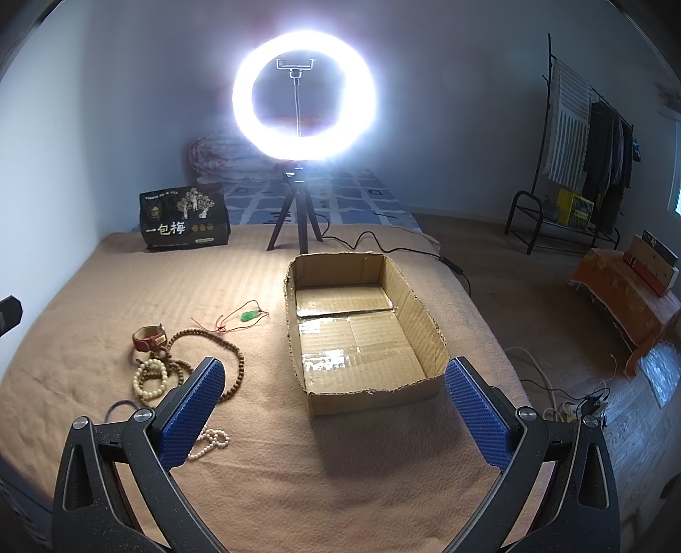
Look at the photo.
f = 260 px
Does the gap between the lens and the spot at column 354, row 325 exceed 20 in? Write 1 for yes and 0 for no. 0
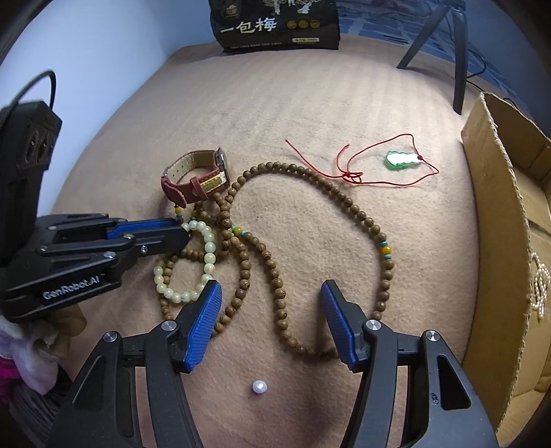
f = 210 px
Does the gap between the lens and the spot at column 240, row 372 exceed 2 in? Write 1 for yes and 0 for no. 1
